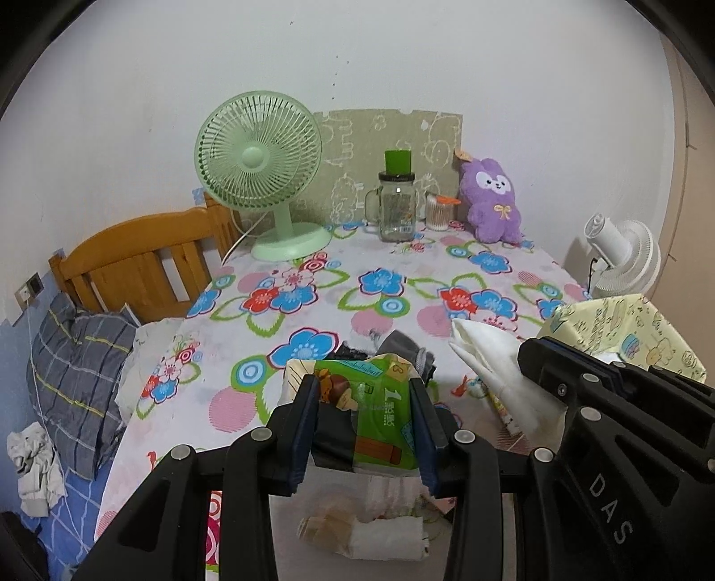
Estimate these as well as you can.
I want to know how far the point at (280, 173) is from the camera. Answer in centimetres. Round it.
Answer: Approximately 38 centimetres.
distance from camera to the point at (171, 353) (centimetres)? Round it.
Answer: Approximately 31 centimetres.
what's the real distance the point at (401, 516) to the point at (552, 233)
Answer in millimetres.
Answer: Approximately 859 millimetres.
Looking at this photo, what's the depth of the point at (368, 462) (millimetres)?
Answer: Approximately 97 millimetres.
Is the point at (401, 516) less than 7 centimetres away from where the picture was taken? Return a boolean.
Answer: False
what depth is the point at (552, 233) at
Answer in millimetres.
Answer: Approximately 676 millimetres.
